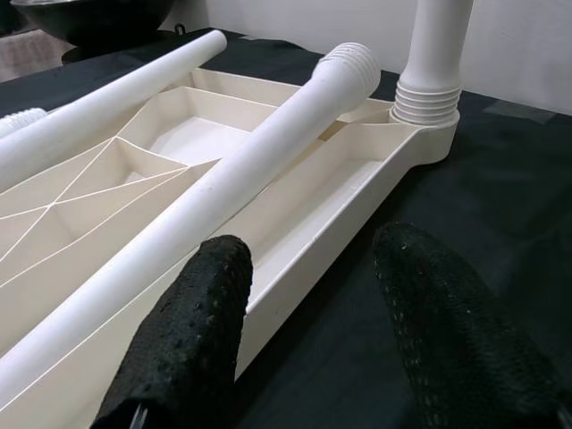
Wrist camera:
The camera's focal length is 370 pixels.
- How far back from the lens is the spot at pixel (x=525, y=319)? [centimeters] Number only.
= 19
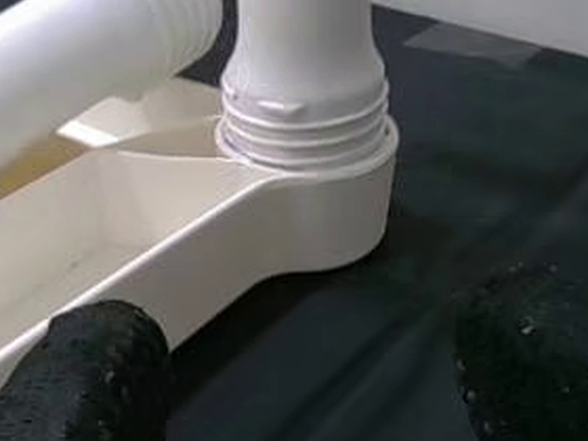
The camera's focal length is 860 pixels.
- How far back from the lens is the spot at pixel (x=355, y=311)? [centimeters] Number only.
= 29
